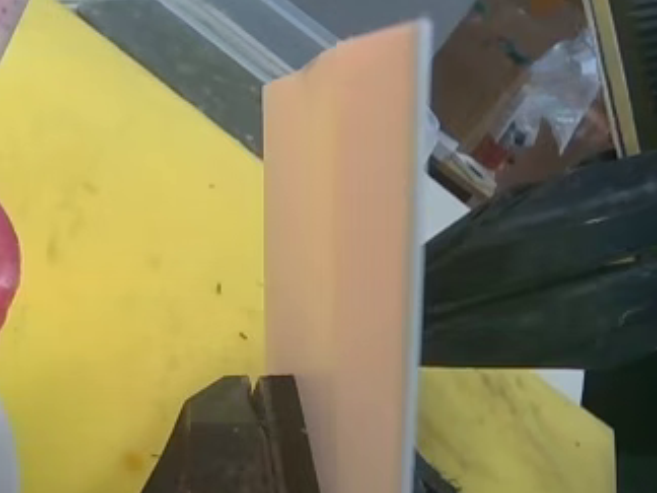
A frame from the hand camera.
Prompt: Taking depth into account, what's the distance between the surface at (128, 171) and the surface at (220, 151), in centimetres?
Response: 7.6 centimetres

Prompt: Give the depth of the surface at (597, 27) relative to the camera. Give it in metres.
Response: 0.173 metres

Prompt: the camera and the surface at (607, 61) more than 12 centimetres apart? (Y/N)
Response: Y

